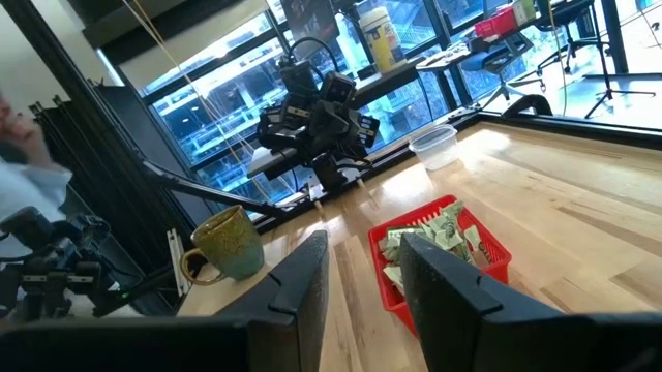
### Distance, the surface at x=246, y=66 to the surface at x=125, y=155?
228.9 cm

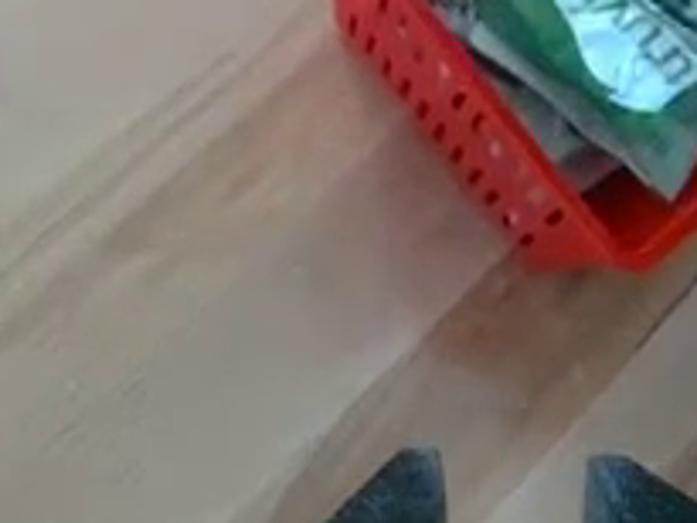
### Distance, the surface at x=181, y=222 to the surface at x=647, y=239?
11.3 cm

